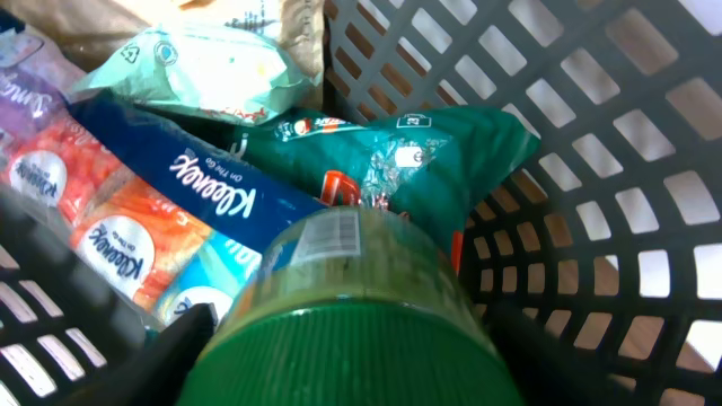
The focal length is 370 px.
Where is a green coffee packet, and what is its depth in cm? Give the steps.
Location: (214, 72)
Opposite edges: (114, 53), (308, 90)
Size in pixels = √((308 − 114)² + (90 − 53)²) = 197 px
Actual size ≈ 10.5 cm
Distance = focal length × actual size ÷ size in pixels = 370 × 10.5 ÷ 197 = 19.7 cm
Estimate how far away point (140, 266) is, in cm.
14.9
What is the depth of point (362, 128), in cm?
17.7
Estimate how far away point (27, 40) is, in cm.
20.3
